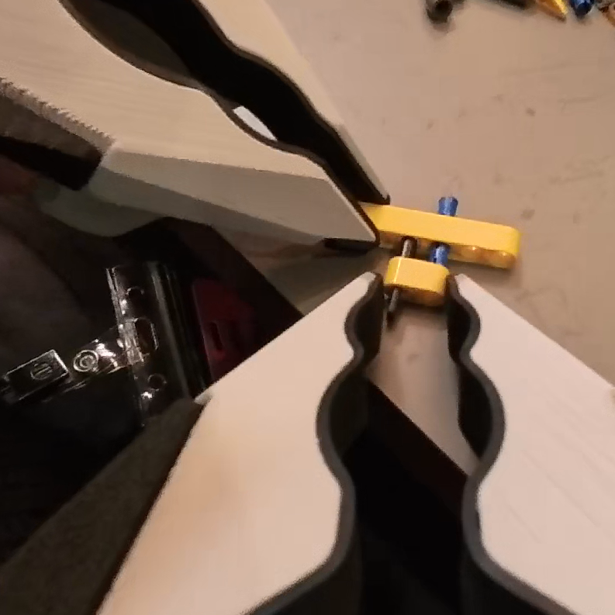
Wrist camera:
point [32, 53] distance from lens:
4.6 in
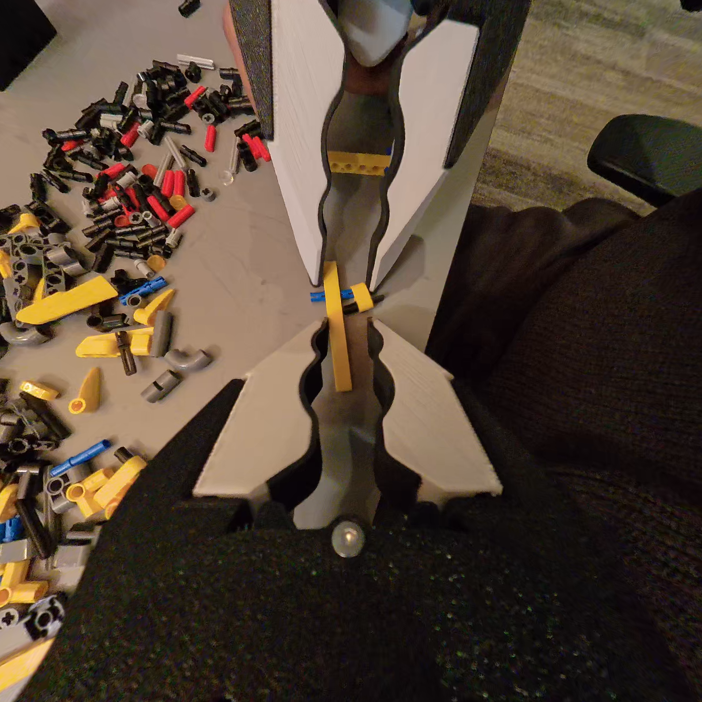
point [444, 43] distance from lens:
3.9 in
